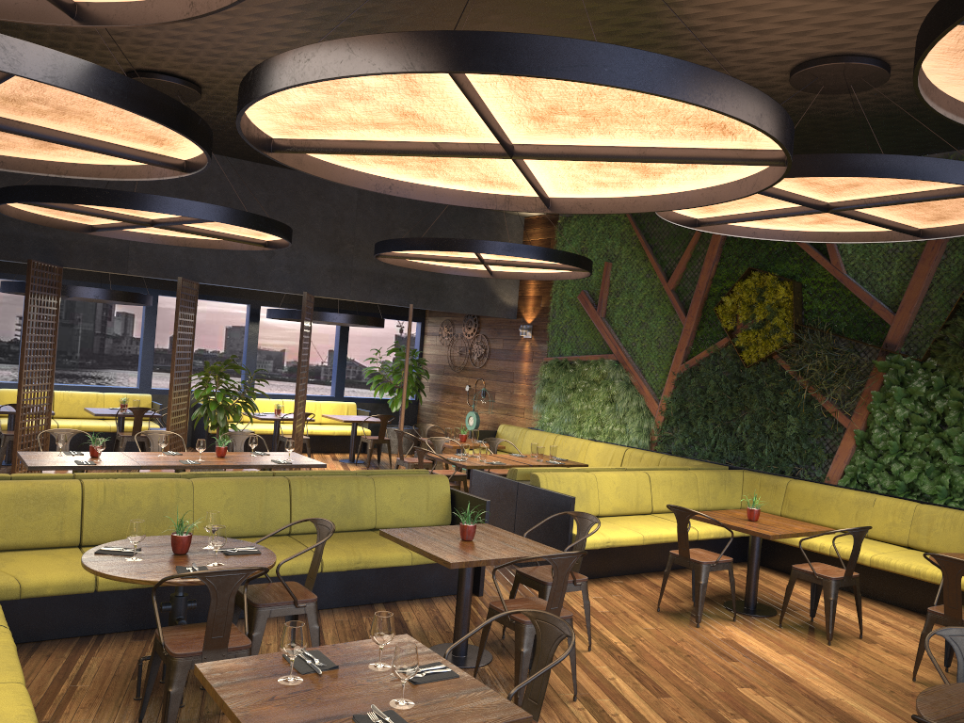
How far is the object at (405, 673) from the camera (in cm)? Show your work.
Opposite edges: (406, 639), (402, 709)
Physical size ≈ 24.2 cm
Size in pixels = √((406 - 402)² + (709 - 639)²) = 70 px
Focal length ≈ 830 px
Distance = focal length × physical size / size in pixels = 830 × 24.2 / 70 = 286.9 cm
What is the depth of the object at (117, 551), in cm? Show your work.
Opposite edges: (94, 550), (138, 551)
Physical size ≈ 23.6 cm
Size in pixels = √((138 - 94)² + (551 - 550)²) = 44 px
Distance = focal length × physical size / size in pixels = 830 × 23.6 / 44 = 445.2 cm
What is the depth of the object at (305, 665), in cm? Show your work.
Opposite edges: (282, 655), (337, 668)
Physical size ≈ 21.5 cm
Size in pixels = √((337 - 282)² + (668 - 655)²) = 57 px
Distance = focal length × physical size / size in pixels = 830 × 21.5 / 57 = 313.1 cm
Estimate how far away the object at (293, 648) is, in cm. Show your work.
Opposite edges: (295, 620), (290, 685)
Physical size ≈ 23.6 cm
Size in pixels = √((295 - 290)² + (685 - 620)²) = 65 px
Distance = focal length × physical size / size in pixels = 830 × 23.6 / 65 = 301.4 cm
